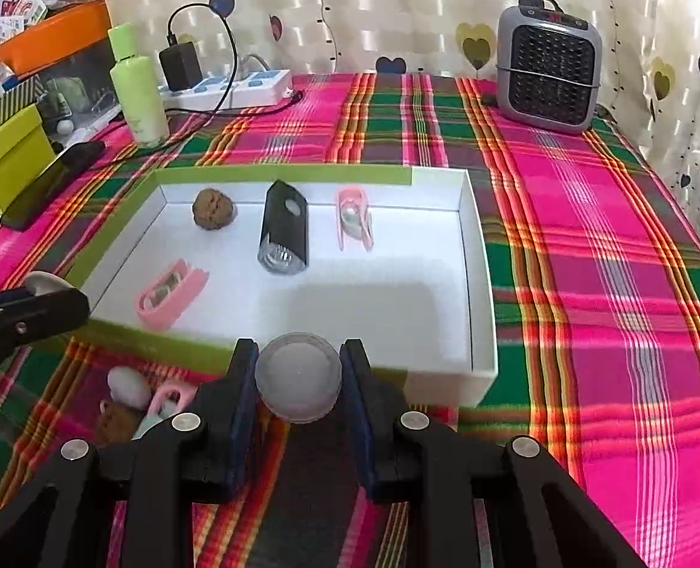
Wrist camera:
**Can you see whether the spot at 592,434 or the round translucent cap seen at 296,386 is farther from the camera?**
spot at 592,434

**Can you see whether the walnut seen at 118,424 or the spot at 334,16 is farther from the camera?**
spot at 334,16

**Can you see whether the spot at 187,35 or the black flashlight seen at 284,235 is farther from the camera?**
spot at 187,35

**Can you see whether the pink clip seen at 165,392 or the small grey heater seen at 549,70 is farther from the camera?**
small grey heater

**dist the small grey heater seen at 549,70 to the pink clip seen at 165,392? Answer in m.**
0.423

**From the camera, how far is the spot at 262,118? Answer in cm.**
38.7

